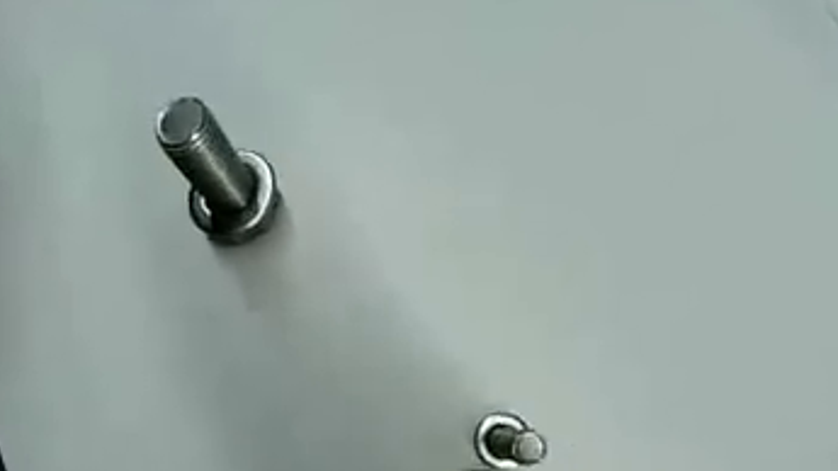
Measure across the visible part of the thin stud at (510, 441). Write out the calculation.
Real span ≈ 2.6 cm
Edges: (474, 441), (545, 441)
Span in the image = 545 − 474 = 71 px
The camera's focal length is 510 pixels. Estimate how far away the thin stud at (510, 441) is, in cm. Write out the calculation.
Depth = focal length × real span / span in the image = 510 × 2.6 / 71 = 18.7 cm
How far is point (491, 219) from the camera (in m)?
0.205
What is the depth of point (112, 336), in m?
0.182
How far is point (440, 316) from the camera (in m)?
0.193
